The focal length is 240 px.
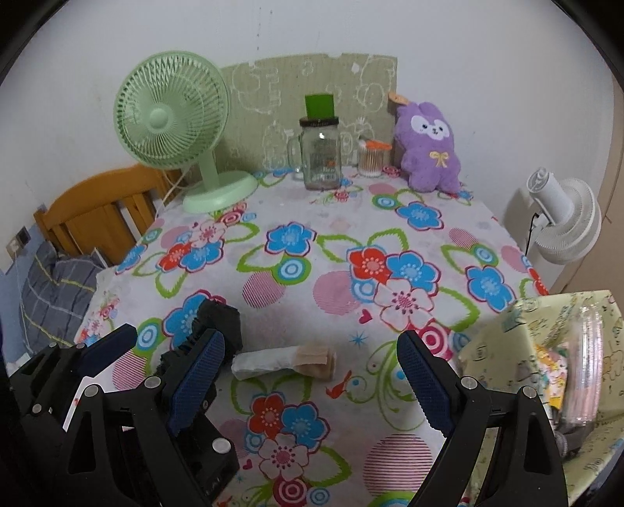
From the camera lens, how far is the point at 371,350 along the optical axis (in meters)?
0.209

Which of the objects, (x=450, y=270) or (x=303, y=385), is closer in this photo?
(x=303, y=385)

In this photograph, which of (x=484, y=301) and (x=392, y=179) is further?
(x=392, y=179)

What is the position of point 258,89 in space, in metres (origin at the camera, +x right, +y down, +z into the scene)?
(-0.115, -0.394, 0.417)

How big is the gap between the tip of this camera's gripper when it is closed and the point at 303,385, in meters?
0.090

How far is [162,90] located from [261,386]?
0.404 metres

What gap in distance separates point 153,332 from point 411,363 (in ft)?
0.909

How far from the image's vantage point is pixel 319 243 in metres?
0.326

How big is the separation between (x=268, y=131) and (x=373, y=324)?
48.1 cm

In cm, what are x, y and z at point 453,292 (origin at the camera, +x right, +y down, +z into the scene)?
(16.8, 3.0, 24.6)

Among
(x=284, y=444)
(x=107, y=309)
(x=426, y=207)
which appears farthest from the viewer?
(x=426, y=207)

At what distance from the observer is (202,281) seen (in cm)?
29.4

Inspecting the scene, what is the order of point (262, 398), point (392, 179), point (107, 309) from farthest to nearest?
point (392, 179), point (107, 309), point (262, 398)

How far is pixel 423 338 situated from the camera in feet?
0.692

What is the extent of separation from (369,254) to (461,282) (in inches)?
4.96

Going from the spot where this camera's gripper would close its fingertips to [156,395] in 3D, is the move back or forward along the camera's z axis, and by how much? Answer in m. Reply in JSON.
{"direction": "back", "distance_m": 0.067}

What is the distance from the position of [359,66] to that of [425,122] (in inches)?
7.39

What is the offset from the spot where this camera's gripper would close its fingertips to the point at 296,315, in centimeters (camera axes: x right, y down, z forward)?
(-1.6, 1.3, 11.7)

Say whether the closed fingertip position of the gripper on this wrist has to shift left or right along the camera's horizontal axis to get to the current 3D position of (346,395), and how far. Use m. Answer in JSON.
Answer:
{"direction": "right", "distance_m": 0.030}

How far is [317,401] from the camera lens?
7.05 inches

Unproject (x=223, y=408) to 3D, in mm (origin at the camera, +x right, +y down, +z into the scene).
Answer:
(-76, 125, 177)

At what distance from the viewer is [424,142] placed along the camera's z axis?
0.386m

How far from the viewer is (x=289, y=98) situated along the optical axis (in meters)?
0.434

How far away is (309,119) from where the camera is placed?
1.193 ft

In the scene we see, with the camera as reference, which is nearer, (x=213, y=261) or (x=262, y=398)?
(x=262, y=398)

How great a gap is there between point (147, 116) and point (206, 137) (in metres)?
0.109

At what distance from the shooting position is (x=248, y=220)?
38.7cm
